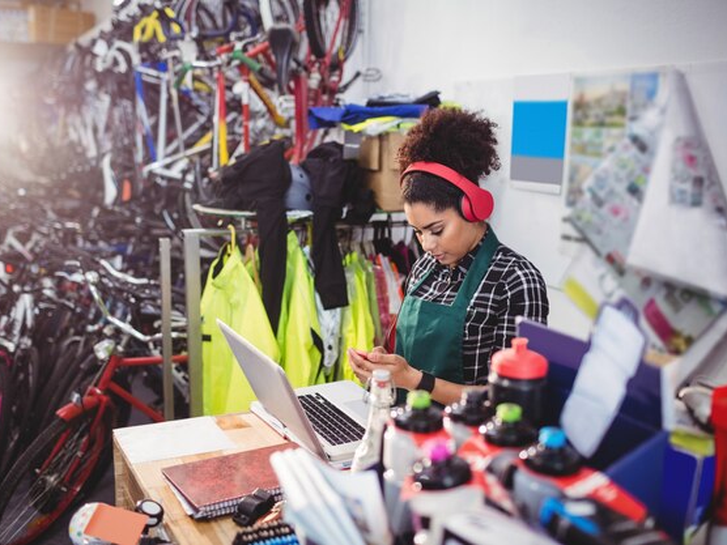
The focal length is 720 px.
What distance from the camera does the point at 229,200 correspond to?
2.82m

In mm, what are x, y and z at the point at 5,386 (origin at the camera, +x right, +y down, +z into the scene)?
(-1568, 499, 3122)

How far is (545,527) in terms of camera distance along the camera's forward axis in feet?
2.55

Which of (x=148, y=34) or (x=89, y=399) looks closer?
(x=89, y=399)

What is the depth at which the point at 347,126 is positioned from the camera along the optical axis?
2882 mm

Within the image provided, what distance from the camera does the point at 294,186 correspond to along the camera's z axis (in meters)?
2.83

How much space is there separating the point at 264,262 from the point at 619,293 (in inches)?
77.8

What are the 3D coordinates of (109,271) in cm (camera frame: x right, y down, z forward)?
(-120, -1, 337)

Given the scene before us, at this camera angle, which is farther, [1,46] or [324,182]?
[1,46]

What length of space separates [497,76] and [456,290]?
136 cm

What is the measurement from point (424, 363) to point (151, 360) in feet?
5.24

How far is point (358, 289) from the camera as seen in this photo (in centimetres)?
292

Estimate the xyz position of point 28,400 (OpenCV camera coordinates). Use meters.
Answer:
(-1.54, 0.59, 3.28)

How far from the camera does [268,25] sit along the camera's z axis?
4.21 meters

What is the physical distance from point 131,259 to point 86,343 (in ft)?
5.53

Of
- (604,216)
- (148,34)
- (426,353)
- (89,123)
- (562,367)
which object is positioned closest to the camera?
(604,216)

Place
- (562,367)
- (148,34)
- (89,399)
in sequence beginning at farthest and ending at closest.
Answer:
(148,34)
(89,399)
(562,367)

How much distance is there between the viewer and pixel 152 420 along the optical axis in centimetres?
354

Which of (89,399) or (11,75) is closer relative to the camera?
(89,399)

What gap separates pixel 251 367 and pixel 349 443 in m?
0.29

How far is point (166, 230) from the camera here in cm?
474

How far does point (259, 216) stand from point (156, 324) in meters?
1.07

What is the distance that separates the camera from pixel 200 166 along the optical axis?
5.31 m
